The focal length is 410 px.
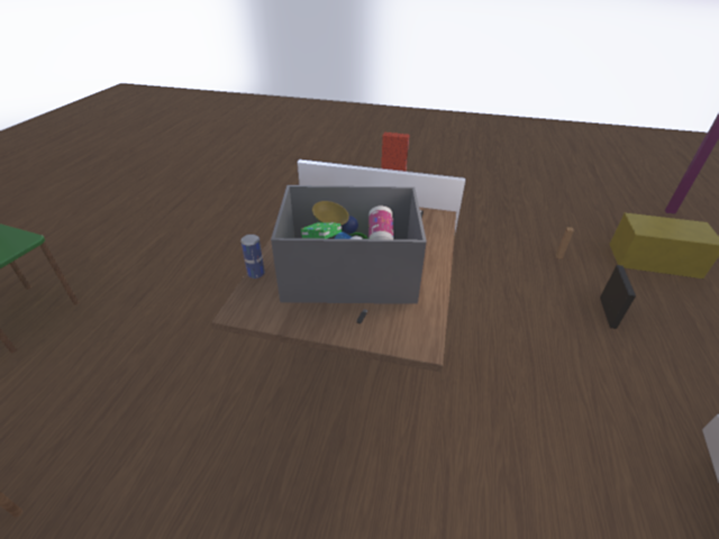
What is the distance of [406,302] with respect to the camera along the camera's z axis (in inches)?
47.08

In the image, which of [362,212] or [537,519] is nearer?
[362,212]

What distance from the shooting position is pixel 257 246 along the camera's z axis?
1.213m

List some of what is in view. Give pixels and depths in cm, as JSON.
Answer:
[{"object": "bottle", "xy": [380, 224], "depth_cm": 117.1}, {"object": "can", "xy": [253, 256], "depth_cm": 122.1}, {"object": "bowl", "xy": [330, 212], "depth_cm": 128.3}]

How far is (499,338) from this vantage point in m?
2.232

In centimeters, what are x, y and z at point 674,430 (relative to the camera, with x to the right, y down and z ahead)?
(139.3, 71.3, 182.4)

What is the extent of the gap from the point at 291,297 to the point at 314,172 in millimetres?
656

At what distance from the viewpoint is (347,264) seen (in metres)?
1.108

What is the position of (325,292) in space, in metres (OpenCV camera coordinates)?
(-0.097, 0.065, 1.172)

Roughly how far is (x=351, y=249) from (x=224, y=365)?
130.3 cm

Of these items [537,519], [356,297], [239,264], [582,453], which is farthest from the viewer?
[239,264]

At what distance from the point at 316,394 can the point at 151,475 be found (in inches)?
28.82

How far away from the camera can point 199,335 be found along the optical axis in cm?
222.3

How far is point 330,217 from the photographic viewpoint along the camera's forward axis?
1.268m

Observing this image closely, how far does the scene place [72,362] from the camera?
2073 mm

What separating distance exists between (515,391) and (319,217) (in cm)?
134.8

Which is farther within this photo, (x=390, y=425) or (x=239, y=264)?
(x=239, y=264)

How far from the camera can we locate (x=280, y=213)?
3.802ft
